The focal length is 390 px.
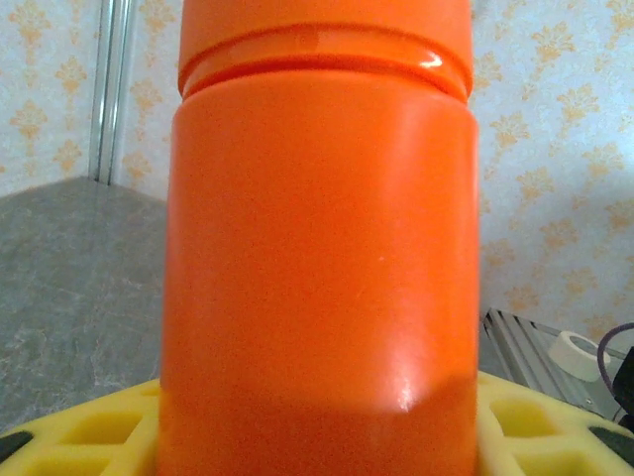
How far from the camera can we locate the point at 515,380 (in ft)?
1.671

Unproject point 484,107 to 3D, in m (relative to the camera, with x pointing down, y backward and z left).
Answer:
(-0.194, -0.574, -0.256)

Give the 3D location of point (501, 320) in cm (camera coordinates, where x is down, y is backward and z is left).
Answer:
(13.6, -64.4, -31.5)

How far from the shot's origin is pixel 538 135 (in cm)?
57.6

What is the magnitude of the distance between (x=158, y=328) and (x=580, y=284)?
648mm

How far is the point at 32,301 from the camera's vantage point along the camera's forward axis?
0.368 metres

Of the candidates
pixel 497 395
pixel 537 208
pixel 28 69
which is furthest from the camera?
pixel 537 208

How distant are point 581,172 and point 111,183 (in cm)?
78.0

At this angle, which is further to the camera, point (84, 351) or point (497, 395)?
point (84, 351)

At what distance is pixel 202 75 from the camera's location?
0.193 feet

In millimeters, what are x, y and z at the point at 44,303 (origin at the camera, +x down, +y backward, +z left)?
(62, -370, 257)

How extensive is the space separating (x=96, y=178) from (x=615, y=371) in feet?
2.988

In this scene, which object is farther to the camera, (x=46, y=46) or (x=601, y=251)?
(x=601, y=251)

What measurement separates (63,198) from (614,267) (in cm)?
86.0

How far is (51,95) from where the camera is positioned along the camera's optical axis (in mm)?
552

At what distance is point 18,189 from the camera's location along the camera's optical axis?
548 millimetres

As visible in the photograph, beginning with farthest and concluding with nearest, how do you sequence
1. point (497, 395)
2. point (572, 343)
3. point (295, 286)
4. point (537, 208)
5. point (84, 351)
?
point (537, 208), point (572, 343), point (84, 351), point (497, 395), point (295, 286)

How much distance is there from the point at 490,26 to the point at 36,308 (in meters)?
0.648

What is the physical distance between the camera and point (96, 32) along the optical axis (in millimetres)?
592

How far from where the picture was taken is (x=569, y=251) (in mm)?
625

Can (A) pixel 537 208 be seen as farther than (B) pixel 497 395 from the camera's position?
Yes

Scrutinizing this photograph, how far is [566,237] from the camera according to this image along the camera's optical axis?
61.8cm

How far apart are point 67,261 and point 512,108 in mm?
626
